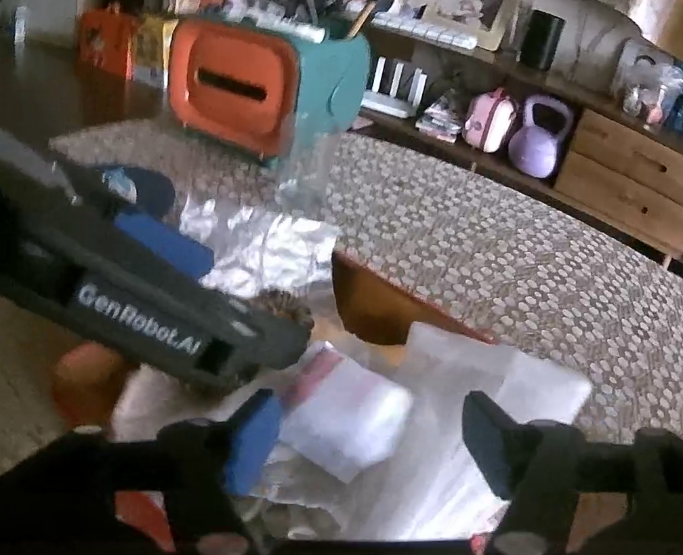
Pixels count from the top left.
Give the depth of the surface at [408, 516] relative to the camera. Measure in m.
0.162

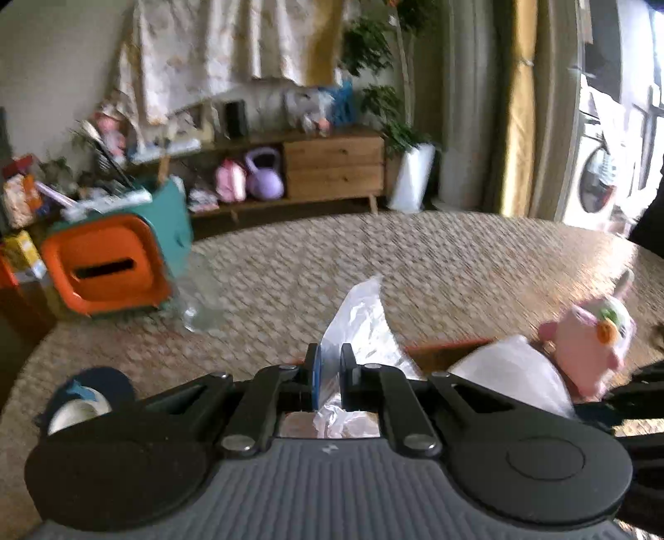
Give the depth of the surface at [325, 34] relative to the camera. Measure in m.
1.269

